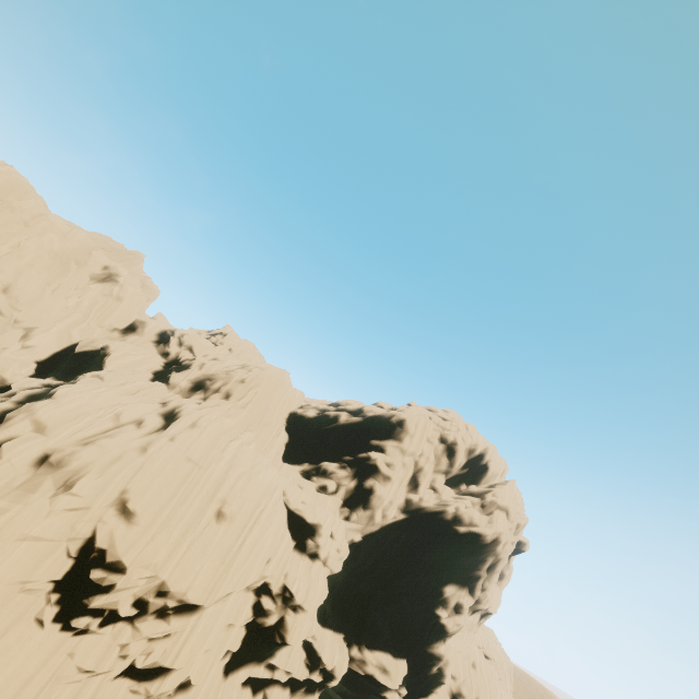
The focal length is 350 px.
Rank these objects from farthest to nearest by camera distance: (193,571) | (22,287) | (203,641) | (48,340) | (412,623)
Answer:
(412,623) > (48,340) > (22,287) > (203,641) > (193,571)

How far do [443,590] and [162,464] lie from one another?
36009mm

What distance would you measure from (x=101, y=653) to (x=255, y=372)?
80.6 ft

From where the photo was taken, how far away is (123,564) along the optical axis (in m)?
19.9

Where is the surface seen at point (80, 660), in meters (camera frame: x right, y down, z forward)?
(-14.26, 16.46, 18.52)

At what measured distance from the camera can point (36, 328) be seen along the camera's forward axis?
34.7 m

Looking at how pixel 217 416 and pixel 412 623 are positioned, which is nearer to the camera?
pixel 217 416

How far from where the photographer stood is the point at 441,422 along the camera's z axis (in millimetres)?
44562

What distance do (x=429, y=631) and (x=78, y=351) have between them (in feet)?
175

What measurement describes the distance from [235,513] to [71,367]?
27612 millimetres

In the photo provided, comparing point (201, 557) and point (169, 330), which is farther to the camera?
point (169, 330)

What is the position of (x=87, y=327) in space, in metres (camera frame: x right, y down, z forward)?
(-31.81, -2.72, 42.50)

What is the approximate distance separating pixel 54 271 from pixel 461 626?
58.7 m

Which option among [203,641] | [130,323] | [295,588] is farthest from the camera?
[130,323]

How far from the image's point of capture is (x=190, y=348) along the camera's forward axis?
45.8 meters

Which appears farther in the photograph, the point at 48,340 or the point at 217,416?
the point at 48,340

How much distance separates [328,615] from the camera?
125 feet

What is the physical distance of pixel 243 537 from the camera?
24.4 meters

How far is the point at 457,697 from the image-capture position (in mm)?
44594

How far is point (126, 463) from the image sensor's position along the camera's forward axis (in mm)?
22344

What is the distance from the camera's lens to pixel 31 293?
3206 centimetres

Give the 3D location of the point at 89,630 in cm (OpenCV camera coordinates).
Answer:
(-1425, 1539, 1912)

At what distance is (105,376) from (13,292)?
1050 centimetres
